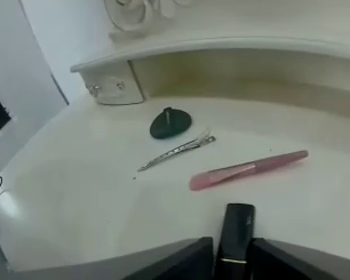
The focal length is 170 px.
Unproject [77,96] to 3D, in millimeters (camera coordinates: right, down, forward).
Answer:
(-281, -122, 493)

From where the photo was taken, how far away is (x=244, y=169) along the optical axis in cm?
14.1

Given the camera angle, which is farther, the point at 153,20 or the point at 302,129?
the point at 153,20

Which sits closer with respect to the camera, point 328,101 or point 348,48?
point 348,48

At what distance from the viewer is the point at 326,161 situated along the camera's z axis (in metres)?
0.114

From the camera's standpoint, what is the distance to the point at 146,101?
0.302 meters

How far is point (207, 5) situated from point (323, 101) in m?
0.228

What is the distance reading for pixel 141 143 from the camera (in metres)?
0.231

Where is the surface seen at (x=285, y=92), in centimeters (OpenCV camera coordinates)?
(14.1, -6.6, 19.4)

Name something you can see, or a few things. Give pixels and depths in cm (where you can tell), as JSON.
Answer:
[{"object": "silver hair clip", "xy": [173, 152], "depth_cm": 19.4}, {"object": "black lipstick tube", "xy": [235, 231]}, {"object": "dark green round compact", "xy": [168, 124], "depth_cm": 21.7}, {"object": "pink slim stick", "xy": [248, 169], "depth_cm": 13.9}]

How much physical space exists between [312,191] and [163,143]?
168mm

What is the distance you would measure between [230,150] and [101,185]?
156mm

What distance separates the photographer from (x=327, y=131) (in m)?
0.132

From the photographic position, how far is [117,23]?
14.00 inches

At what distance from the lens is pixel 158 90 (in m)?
0.305

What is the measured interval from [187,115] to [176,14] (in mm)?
198

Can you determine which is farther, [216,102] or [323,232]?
[216,102]

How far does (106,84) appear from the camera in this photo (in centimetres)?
32.4
